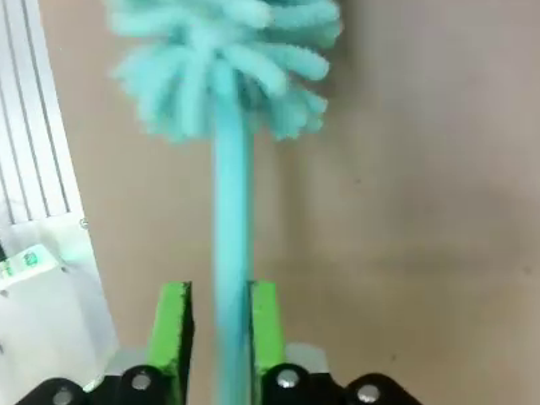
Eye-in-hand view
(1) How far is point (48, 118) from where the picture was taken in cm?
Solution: 46.9cm
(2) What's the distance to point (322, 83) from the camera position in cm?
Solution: 24.8cm
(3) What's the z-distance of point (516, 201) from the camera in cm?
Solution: 23.2cm
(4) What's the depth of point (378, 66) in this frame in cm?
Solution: 23.9cm
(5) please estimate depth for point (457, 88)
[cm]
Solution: 23.1cm
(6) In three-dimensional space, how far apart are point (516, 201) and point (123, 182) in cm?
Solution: 22.9cm
